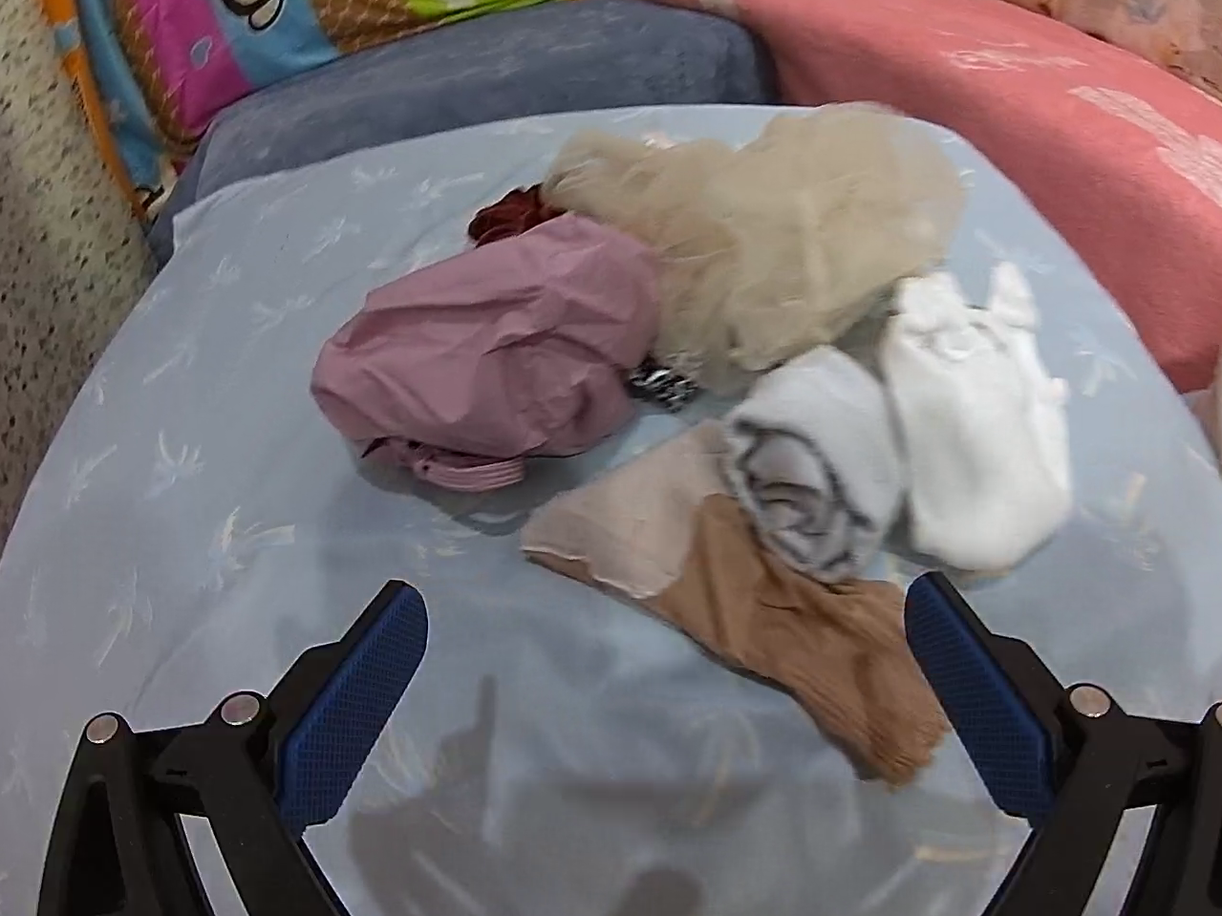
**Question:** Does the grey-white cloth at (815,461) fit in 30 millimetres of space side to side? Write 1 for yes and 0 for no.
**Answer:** 0

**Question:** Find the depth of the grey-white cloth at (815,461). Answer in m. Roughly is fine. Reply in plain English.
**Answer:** The grey-white cloth at (815,461) lies at roughly 0.15 metres from the camera.

